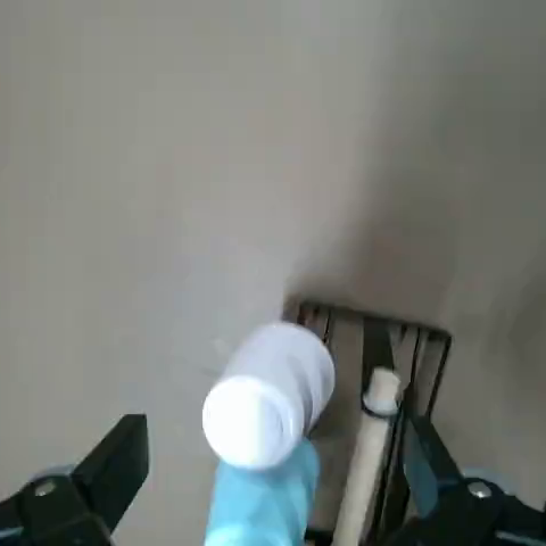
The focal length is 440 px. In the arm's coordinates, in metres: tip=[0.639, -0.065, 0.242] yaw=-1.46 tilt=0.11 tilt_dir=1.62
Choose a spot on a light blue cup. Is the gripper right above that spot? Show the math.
Light blue cup: at (262, 506)
Going straight down, the gripper lands at: (328, 304)
Gap right in the picture ≈ -0.029 m
Gap up in the picture ≈ -0.097 m
Picture right, in the arm's axes = (cos(yaw), sin(yaw)) = (cos(-1.46), sin(-1.46)) = (0.111, -0.994)
Picture up, in the arm's axes = (-sin(yaw), cos(yaw)) = (0.994, 0.111)
Move = gap right × picture right + gap up × picture up = -0.029 × (0.111, -0.994) + (-0.097) × (0.994, 0.111) = (-0.100, 0.018) m
Goal = tip + move = (0.639, -0.065) + (-0.100, 0.018) = (0.539, -0.047) m
Distance to move = √((-0.100)² + 0.018²) = 0.102 m
Lined up (within 0.02 m)? 0.102 ≥ 0.02, so no
